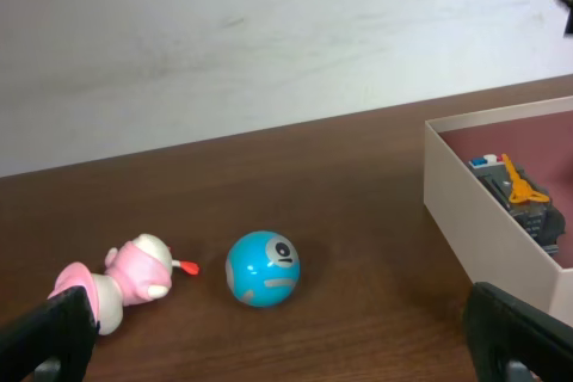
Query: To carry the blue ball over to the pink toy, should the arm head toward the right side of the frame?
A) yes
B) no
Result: B
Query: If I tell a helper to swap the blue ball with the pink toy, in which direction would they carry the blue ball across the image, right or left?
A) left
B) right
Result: A
